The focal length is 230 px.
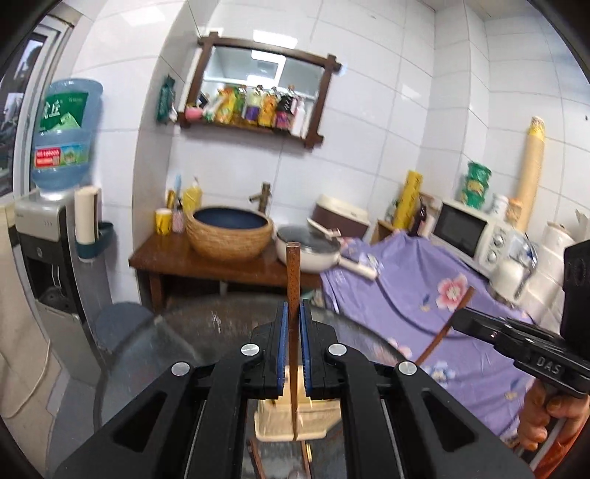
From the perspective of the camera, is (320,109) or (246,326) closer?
(246,326)

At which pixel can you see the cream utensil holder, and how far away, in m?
(287,424), 0.264 m

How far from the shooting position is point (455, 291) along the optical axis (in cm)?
74.7

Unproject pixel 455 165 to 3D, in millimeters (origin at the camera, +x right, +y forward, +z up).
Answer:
(906, 976, 464)

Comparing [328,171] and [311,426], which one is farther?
[328,171]

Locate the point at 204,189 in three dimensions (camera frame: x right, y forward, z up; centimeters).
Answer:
(-47.7, 110.4, 30.7)

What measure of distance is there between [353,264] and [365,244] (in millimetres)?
257

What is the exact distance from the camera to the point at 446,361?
2.014 ft

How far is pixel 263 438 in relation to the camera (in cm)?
29.0

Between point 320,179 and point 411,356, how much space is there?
0.996m

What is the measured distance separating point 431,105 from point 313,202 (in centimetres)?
110.0

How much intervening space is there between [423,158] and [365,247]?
2.585 feet

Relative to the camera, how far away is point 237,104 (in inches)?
35.42

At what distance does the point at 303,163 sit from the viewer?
116.4 centimetres

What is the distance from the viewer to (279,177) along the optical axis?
117.0 centimetres

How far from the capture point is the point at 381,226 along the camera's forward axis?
4.495 feet

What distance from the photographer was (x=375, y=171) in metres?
1.267
